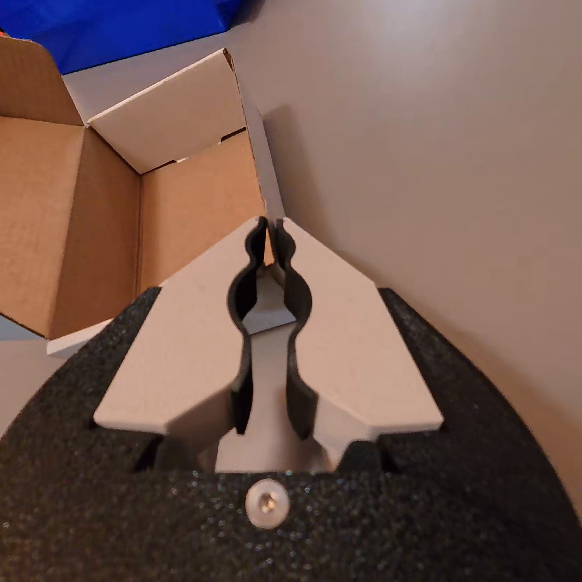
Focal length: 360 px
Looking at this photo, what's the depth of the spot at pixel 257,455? 15.8cm
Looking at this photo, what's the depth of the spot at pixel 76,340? 14.3cm
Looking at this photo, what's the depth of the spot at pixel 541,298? 14.4cm
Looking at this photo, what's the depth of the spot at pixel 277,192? 19.5cm
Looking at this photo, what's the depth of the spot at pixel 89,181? 20.0cm
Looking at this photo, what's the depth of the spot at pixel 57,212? 17.8cm
